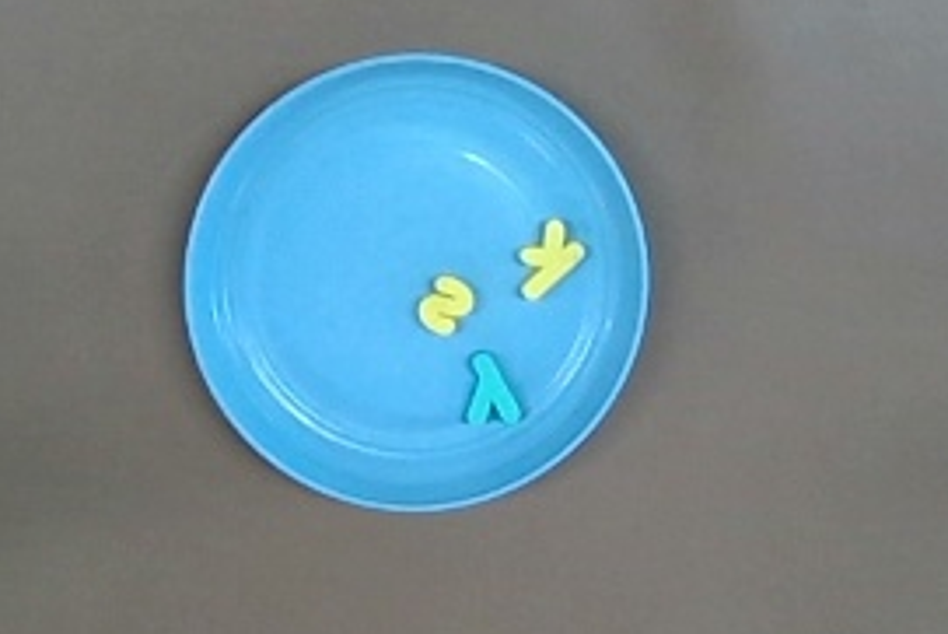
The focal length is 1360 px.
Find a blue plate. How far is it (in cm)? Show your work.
Position in the image: (400, 173)
Edge pixels: (187, 281), (648, 281)
Apparent size = 648 − 187 = 461 px
True size ≈ 19.9 cm
Distance = focal length × true size ÷ apparent size = 1360 × 19.9 ÷ 461 = 58.7 cm
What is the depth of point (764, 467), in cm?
62.9
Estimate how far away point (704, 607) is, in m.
0.631
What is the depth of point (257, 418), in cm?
58.8
